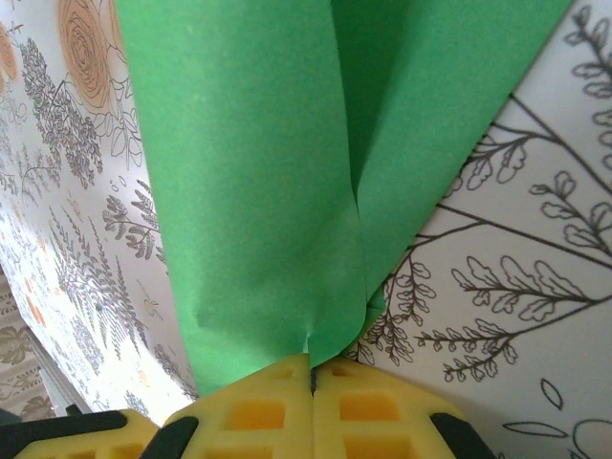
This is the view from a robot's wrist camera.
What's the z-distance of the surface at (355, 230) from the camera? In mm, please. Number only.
70
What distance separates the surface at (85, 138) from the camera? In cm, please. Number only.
15.5
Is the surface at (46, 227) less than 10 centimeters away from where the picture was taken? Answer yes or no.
No.
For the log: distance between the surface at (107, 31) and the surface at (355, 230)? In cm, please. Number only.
10.4
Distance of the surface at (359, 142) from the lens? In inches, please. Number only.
2.5
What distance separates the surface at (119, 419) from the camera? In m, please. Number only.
0.119
